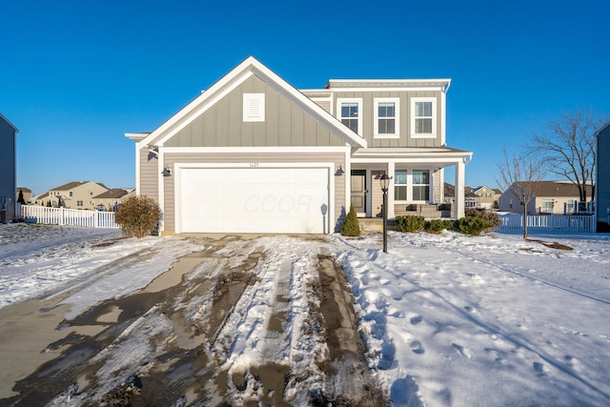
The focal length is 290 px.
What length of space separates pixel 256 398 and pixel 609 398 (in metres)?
2.55

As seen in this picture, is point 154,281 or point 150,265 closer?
point 154,281

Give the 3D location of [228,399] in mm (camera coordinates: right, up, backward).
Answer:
(-563, -1442, -2137)

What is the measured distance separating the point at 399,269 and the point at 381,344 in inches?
103

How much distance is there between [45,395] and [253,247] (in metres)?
5.39

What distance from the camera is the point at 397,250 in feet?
22.6

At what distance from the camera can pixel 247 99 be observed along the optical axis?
963cm

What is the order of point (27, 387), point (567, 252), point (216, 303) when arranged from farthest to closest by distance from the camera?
point (567, 252)
point (216, 303)
point (27, 387)

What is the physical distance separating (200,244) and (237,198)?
2.25 meters

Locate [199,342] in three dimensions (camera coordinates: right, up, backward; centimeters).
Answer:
(-107, -141, -295)

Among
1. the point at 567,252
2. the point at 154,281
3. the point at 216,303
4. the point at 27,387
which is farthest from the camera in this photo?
the point at 567,252

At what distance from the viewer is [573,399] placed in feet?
6.84

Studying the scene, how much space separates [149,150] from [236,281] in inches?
299

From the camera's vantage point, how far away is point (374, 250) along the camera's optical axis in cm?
686

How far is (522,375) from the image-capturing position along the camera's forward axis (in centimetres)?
236

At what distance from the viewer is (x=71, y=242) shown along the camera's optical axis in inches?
356

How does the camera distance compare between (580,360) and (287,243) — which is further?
(287,243)

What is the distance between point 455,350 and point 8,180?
2643 cm

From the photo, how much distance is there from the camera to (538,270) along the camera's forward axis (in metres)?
5.48

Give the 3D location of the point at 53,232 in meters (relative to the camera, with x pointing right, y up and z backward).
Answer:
(-10.82, -1.23, -12.53)

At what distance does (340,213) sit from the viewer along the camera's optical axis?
9.63 meters

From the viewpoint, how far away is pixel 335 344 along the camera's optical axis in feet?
9.58
